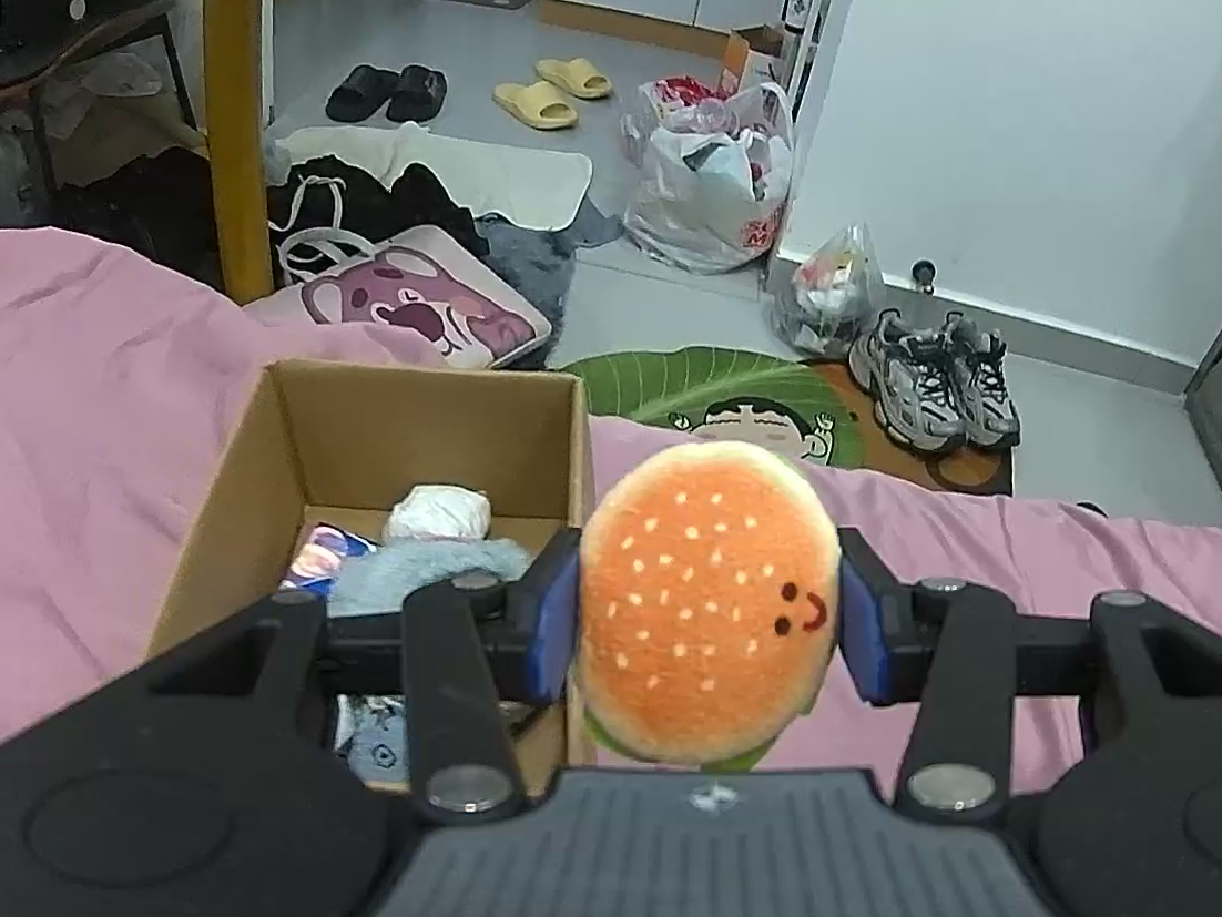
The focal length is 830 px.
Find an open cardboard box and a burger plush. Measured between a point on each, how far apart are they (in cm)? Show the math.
Open cardboard box: pixel (433, 420), depth ≈ 36.1 cm
Burger plush: pixel (704, 609), depth ≈ 11.5 cm
Gap in the image plane ≈ 12.5 cm
Depth gap = 36.1 − 11.5 = 24.6 cm
Straight-line distance = √(gap in the image plane² + depth gap²) = √(12.5² + 24.6²) = 27.6 cm
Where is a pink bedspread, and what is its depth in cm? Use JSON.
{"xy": [33, 454], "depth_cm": 34.2}
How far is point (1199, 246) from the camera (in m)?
1.293
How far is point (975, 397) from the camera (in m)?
1.202
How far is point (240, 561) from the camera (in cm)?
29.5
